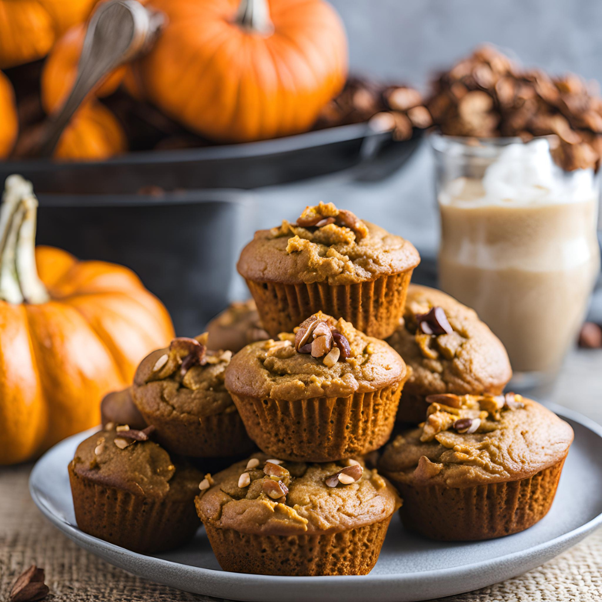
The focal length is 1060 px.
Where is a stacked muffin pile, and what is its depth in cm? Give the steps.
Pixel: (322, 417)
Edge pixels: (69, 467), (546, 409)
Size in pixels = √((546 − 69)² + (467 − 409)²) = 481 px
Actual size ≈ 18.2 cm
Depth = focal length × actual size ÷ size in pixels = 1060 × 18.2 ÷ 481 = 40.1 cm
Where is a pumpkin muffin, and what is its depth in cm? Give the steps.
Pixel: (296, 517)
Edge pixels: (199, 515), (390, 518)
Size in pixels = √((390 − 199)² + (518 − 515)²) = 191 px
Actual size ≈ 6.8 cm
Depth = focal length × actual size ÷ size in pixels = 1060 × 6.8 ÷ 191 = 37.7 cm
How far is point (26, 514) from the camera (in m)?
0.46
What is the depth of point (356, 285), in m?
0.40
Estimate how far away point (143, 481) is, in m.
0.40
